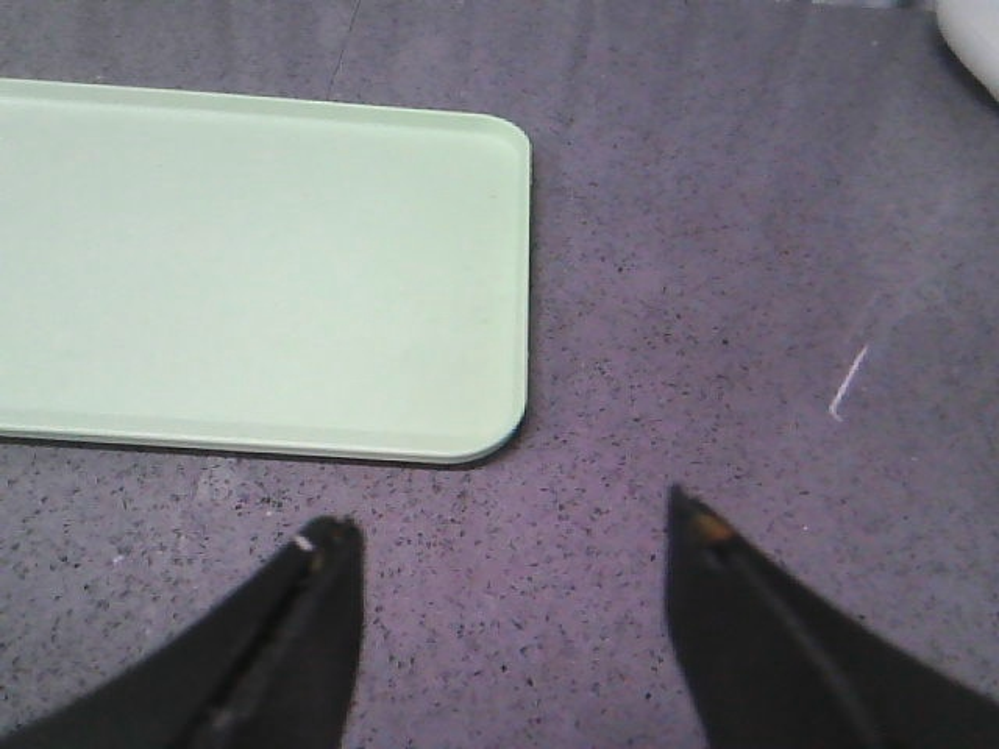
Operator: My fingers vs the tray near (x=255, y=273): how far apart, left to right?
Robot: Left 12.7 cm
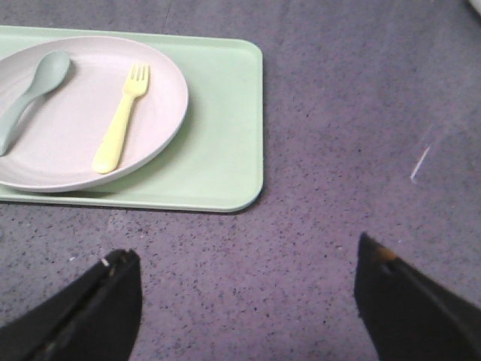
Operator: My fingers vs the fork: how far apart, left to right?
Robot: Left 12.9 cm
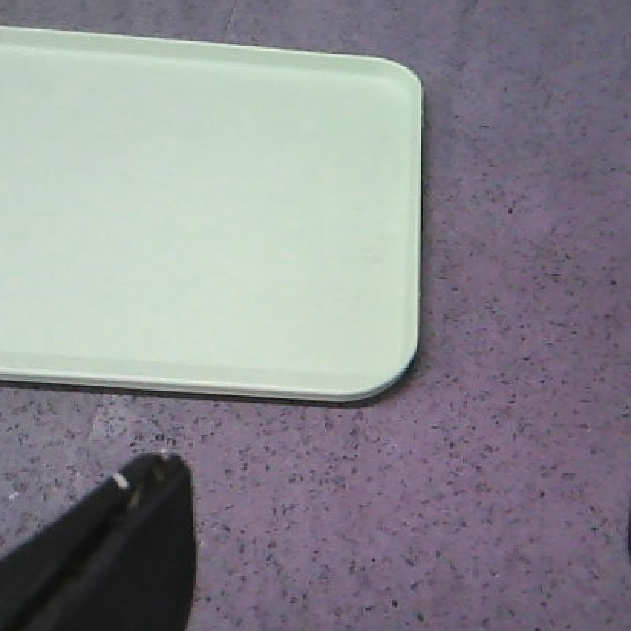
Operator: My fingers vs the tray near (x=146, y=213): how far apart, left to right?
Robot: Left 13.2 cm
